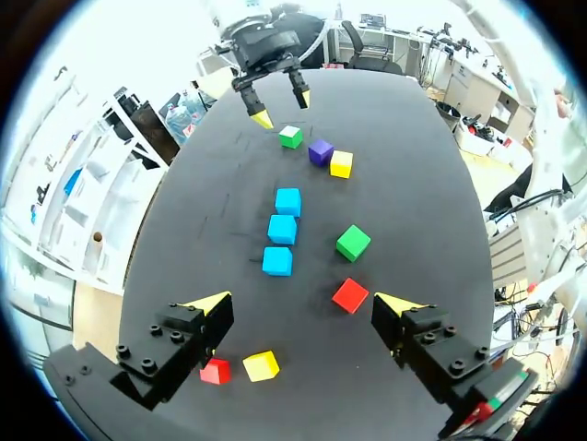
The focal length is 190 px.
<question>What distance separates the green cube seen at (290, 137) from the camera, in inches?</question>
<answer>It's 12.8 in away.</answer>
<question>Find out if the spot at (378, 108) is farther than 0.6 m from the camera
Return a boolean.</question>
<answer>False</answer>
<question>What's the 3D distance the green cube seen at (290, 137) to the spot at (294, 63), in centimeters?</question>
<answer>I'd say 14.6 cm.</answer>
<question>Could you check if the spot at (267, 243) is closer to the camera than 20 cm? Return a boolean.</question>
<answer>False</answer>
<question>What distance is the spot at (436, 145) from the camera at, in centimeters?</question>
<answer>Somewhere near 30.8 cm.</answer>
